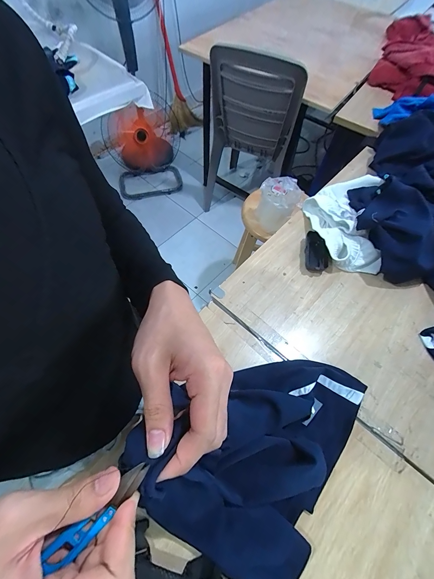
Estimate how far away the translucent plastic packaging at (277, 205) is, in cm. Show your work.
Edges: (296, 179), (259, 224)
Actual size ≈ 19.5 cm
Size in the image = √((296 − 259)² + (224 − 179)²) = 58 px
Focal length ≈ 270 px
Distance from the camera = focal length × actual size ÷ size in the image = 270 × 19.5 ÷ 58 = 90.8 cm
